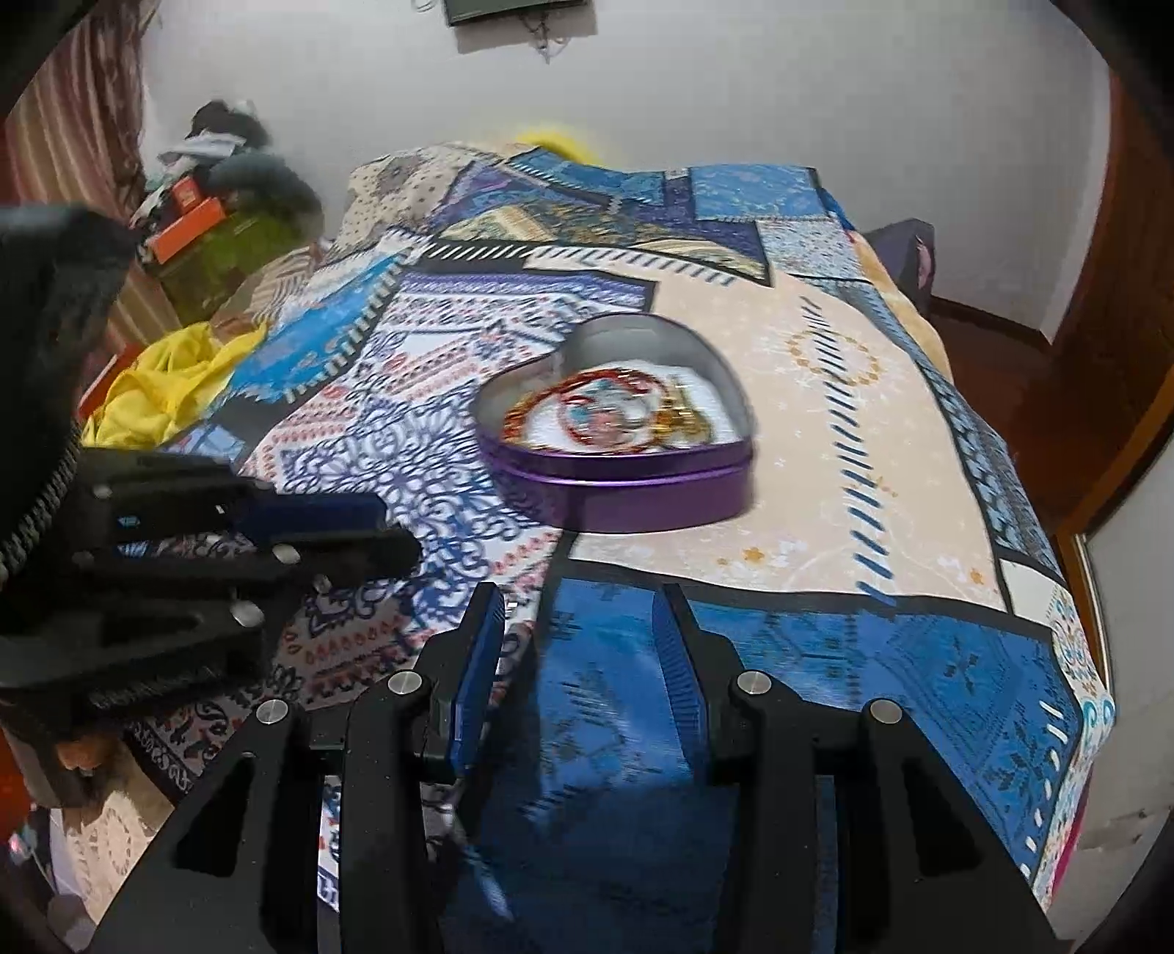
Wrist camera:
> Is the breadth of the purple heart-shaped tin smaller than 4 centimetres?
No
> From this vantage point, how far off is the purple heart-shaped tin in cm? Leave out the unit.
14.0
